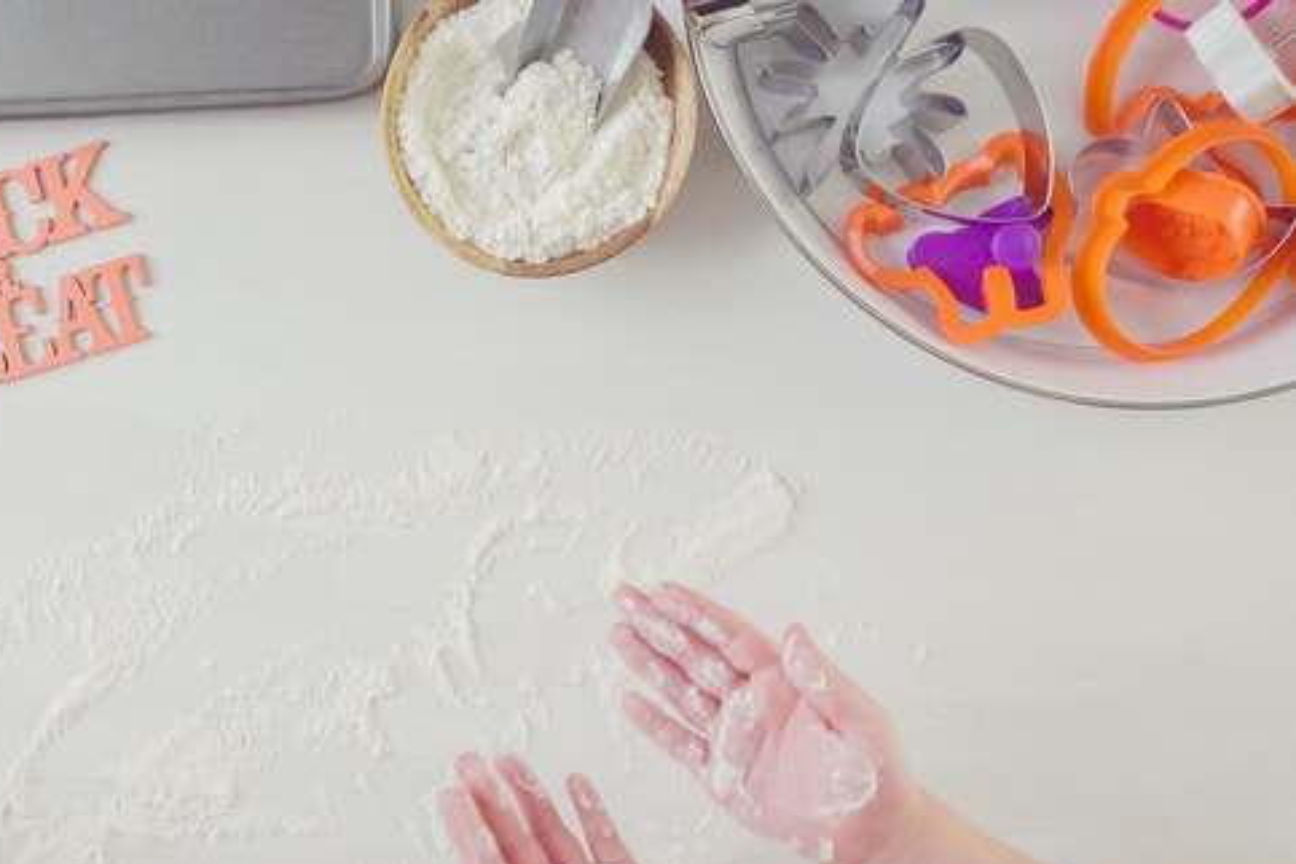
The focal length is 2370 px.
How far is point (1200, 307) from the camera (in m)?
0.891
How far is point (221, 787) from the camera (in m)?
0.925
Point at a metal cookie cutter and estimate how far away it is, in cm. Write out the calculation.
Position in the image: (940, 116)
Edges: (854, 119), (1050, 135)
Apparent span = √((1050 − 854)² + (135 − 119)²) = 197 px
Real span ≈ 7.4 cm
Depth = focal length × real span / apparent span = 2370 × 7.4 / 197 = 89.0 cm
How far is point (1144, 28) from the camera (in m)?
0.886
